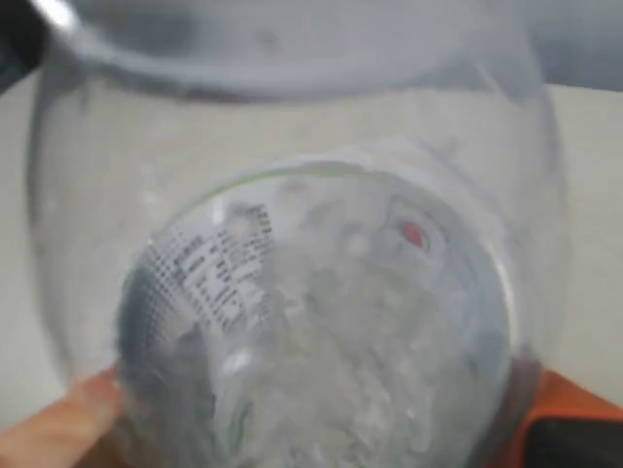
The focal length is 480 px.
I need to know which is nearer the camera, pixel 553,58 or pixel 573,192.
Pixel 573,192.
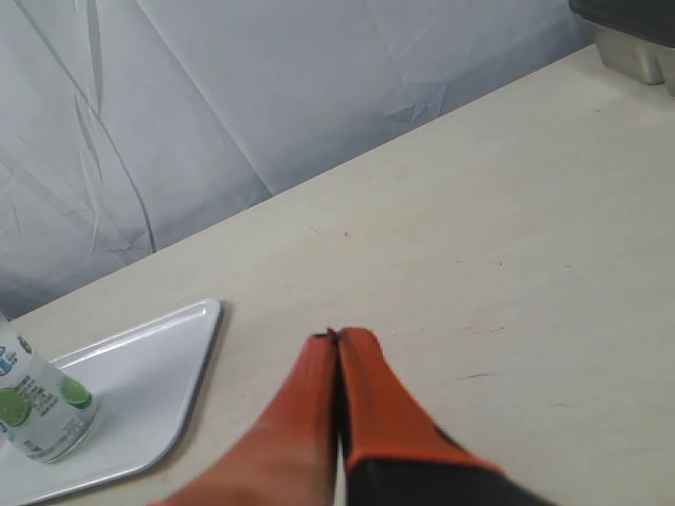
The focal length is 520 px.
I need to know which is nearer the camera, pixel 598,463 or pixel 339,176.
Pixel 598,463.
